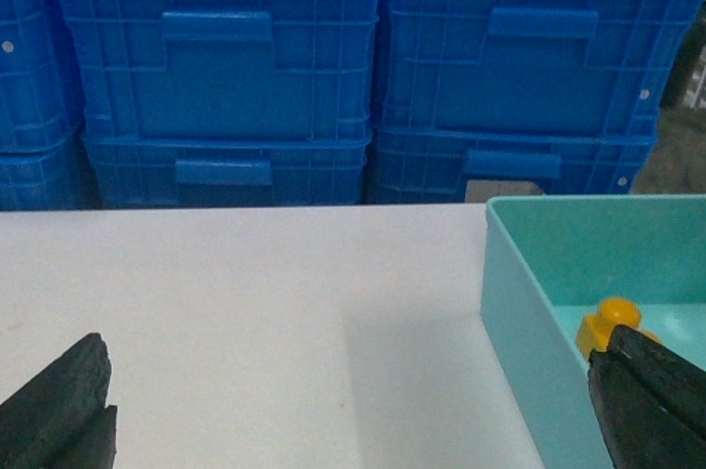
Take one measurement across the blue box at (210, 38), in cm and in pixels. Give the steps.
True size ≈ 29.3 cm
Edge pixels: (75, 38), (373, 38)
Size in pixels = 373 - 75 = 298 px
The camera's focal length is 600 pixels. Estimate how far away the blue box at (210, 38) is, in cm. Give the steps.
Depth = focal length × true size / size in pixels = 600 × 29.3 / 298 = 59.0 cm
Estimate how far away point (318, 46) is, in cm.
59.0
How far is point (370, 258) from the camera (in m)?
0.55
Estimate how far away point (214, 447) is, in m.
0.37
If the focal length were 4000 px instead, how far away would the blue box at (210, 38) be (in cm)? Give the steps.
Depth = focal length × true size / size in pixels = 4000 × 29.3 / 298 = 393.3 cm
